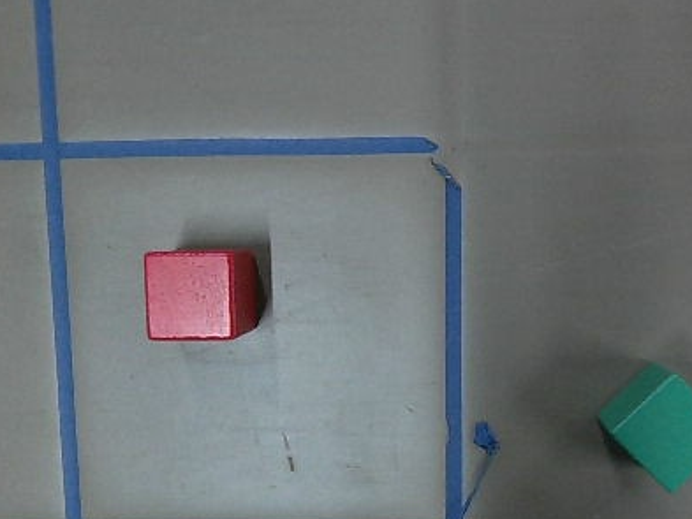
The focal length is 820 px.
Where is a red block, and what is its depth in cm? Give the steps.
Pixel: (203, 291)
Endpoints: (147, 295), (263, 295)
Size in the image = 263 - 147 = 116 px
Real size ≈ 6.9 cm
Depth = focal length · real size / size in the image = 820 · 6.9 / 116 = 48.8 cm
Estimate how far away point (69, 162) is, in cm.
48.6
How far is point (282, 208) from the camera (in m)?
0.488
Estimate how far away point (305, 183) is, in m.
0.486
